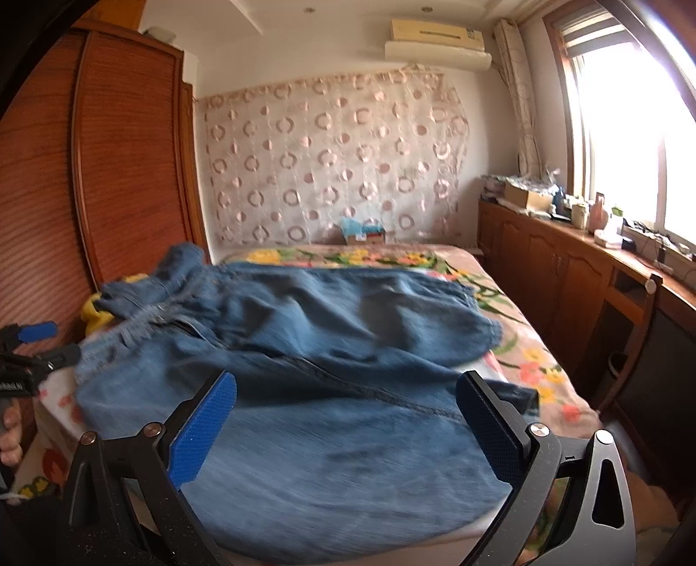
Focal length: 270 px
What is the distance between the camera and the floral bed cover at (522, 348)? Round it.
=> 0.5 m.
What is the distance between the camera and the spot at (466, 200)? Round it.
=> 2.0 m.
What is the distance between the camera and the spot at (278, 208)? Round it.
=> 2.1 m.
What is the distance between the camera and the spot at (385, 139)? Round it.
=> 1.8 m.
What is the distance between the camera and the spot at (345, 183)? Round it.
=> 2.0 m.
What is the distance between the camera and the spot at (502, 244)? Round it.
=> 1.7 m.
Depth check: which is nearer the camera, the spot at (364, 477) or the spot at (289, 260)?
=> The spot at (364, 477).
